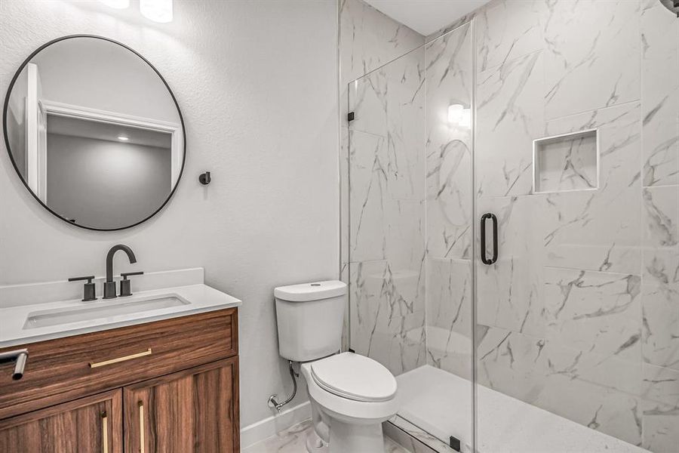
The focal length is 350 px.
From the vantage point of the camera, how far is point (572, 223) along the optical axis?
6.44ft

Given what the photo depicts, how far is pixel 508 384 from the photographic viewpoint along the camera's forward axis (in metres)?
2.22

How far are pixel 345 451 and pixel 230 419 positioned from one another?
56 cm

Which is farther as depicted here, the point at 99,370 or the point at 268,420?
the point at 268,420

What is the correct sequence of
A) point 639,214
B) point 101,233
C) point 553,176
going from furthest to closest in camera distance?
point 553,176, point 639,214, point 101,233

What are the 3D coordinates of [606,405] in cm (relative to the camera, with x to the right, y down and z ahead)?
(141, 95, 185)

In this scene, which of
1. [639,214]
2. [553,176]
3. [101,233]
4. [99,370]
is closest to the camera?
[99,370]

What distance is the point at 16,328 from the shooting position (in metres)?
1.04

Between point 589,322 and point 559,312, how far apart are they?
0.49ft

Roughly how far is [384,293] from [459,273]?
49 cm

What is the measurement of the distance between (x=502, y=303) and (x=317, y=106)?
170cm

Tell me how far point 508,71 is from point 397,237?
4.24 ft

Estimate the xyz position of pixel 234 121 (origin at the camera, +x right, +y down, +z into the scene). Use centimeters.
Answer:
(-54, -54, 180)

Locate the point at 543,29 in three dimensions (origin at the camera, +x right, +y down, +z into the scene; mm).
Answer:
(1203, -1159, 2070)

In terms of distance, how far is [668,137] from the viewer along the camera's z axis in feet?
5.38

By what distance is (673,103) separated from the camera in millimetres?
1617

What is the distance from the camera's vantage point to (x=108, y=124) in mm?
1466

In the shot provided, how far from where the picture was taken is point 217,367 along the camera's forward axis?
131cm

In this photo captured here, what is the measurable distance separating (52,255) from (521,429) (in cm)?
241

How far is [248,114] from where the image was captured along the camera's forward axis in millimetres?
1853

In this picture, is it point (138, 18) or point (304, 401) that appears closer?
point (138, 18)

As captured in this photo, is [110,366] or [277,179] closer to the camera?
[110,366]

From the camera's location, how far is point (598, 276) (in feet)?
6.15
